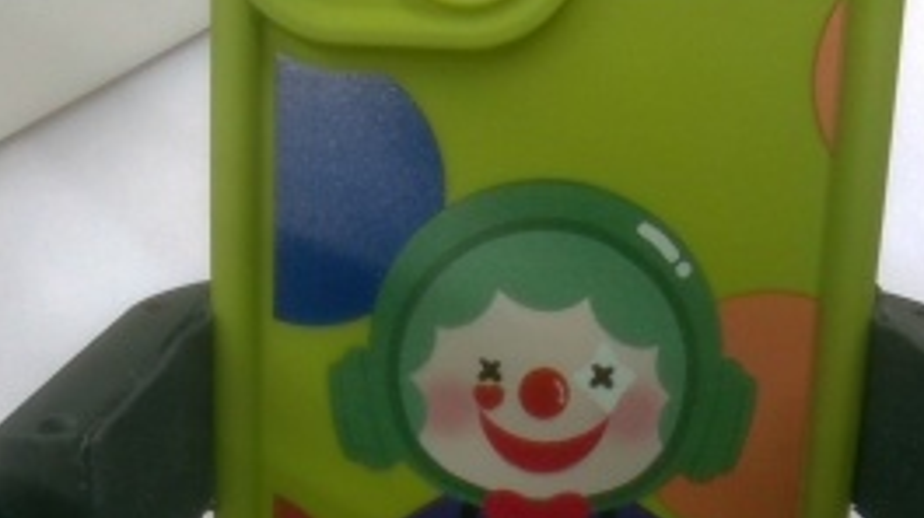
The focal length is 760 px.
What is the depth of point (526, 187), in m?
0.075
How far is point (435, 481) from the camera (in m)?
0.079
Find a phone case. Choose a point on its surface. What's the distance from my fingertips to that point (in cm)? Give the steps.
Where the fingertips would meet: at (514, 313), depth ≈ 11.2 cm
Phone case: at (554, 43), depth ≈ 7.4 cm
Forward = object depth - fingertip depth = 7.4 - 11.2 = -3.8 cm
Right of the fingertips ≈ 0.1 cm
Down from the fingertips ≈ -2.8 cm
Total distance = √(forward² + right² + down²) = √((-3.8)² + 0.1² + (-2.8)²) = 4.7 cm
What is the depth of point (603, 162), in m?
0.075
